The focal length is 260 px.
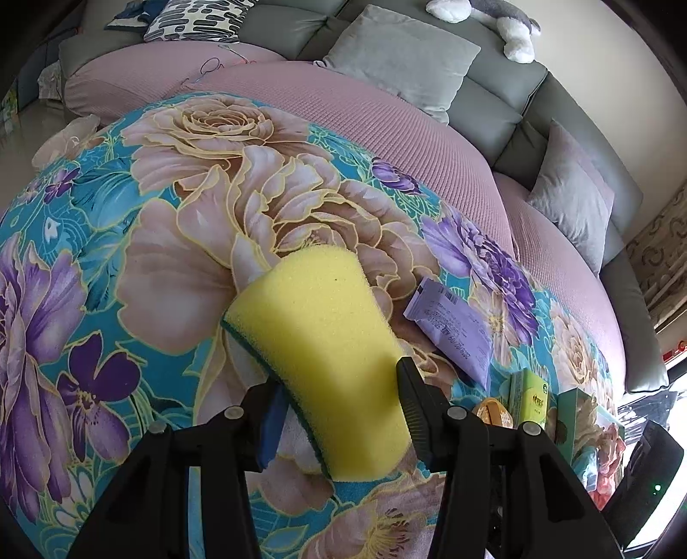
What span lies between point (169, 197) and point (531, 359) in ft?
1.27

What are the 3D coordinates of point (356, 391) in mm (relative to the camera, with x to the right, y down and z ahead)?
(5, 36, 96)

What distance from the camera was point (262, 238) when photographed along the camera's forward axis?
0.588 ft

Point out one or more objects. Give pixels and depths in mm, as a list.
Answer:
- flowered blanket (142,275): 132 mm
- yellow sponge (317,339): 95 mm

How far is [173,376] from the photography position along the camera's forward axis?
0.389 ft

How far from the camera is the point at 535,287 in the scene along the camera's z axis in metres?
0.32

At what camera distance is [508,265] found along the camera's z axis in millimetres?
311

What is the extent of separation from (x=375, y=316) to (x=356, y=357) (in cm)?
2.3

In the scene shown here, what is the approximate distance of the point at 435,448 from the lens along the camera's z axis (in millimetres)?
64

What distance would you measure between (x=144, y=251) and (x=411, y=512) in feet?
0.81

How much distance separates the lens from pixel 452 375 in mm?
186

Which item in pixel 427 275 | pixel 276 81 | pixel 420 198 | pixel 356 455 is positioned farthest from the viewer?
pixel 276 81

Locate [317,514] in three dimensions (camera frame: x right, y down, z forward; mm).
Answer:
(-14, 124, 111)

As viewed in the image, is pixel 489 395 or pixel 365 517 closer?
pixel 365 517

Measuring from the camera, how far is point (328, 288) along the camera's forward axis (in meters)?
0.11

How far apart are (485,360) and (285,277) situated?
174 millimetres

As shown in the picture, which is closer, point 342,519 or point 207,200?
point 342,519

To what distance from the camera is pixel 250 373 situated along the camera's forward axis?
0.457 ft
